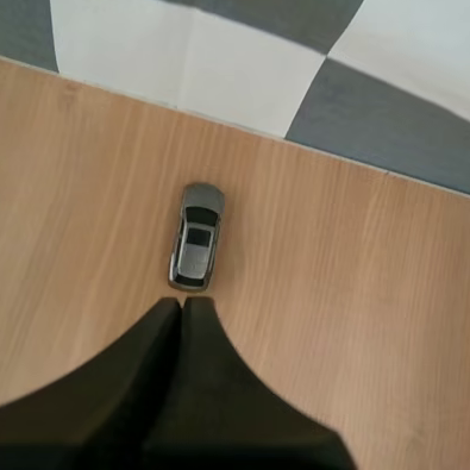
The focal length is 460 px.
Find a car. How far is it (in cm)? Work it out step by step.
Pixel: (193, 256)
Endpoints: (186, 291), (207, 184)
Span in the image = sqrt((207 - 186)^2 + (291 - 184)^2) = 109 px
Actual span: about 6.6 cm
Depth = focal length * actual span / span in the image = 460 * 6.6 / 109 = 27.9 cm
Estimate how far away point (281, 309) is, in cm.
29.5
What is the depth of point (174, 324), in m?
0.103
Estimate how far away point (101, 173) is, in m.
0.295
